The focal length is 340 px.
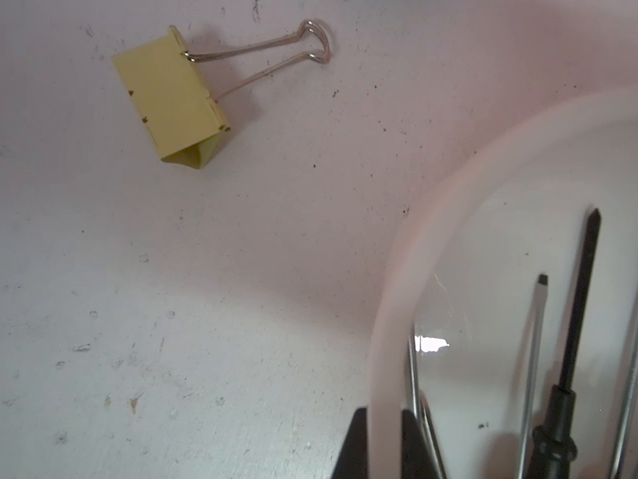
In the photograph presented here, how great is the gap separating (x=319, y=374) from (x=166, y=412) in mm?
74

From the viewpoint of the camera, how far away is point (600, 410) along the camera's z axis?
0.126m

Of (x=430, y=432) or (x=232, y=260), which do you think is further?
(x=232, y=260)

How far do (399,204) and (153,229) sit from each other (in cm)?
12.4

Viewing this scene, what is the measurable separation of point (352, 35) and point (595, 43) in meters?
0.139

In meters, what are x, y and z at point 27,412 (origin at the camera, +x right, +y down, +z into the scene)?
(-0.133, 0.076, 0.184)

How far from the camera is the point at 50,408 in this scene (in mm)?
183

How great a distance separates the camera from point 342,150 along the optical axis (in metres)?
0.177

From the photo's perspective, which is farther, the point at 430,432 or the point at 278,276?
the point at 278,276

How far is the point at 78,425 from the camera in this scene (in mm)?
181

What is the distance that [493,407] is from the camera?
0.136 m

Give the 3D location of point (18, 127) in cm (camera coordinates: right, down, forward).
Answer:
(-14.7, -5.2, 19.9)

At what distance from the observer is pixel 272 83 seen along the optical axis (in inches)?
7.27

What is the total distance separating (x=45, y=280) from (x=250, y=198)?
0.104 metres

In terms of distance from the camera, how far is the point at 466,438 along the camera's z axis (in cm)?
13.9

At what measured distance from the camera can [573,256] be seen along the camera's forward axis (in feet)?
0.417

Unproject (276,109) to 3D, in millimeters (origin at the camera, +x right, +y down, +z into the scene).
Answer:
(-21, -64, 183)

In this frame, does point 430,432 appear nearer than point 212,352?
Yes

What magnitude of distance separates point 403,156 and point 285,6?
10.0 centimetres

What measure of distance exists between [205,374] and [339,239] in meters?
0.089

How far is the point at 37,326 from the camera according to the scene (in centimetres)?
18.7
